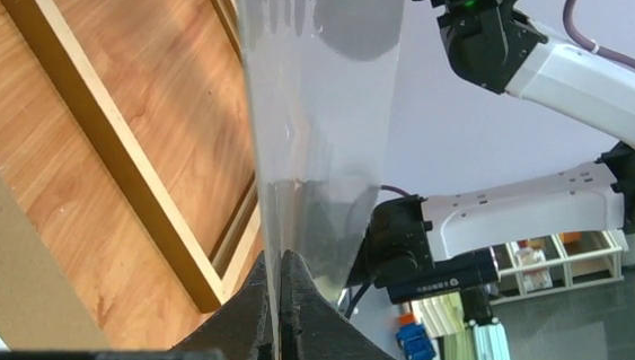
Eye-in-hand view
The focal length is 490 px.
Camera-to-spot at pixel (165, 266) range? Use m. 0.335
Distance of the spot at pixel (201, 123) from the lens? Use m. 0.449
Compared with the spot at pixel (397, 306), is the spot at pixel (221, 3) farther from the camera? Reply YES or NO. NO.
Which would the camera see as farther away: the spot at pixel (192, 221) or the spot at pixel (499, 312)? spot at pixel (499, 312)
